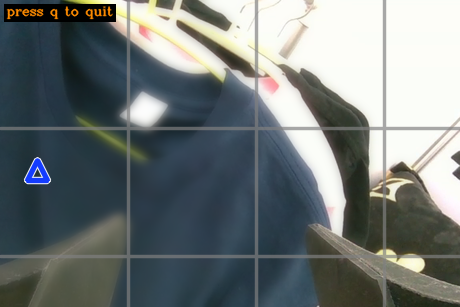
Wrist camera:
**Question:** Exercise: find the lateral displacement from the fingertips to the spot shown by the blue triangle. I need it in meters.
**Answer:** Roughly 0.175m left.

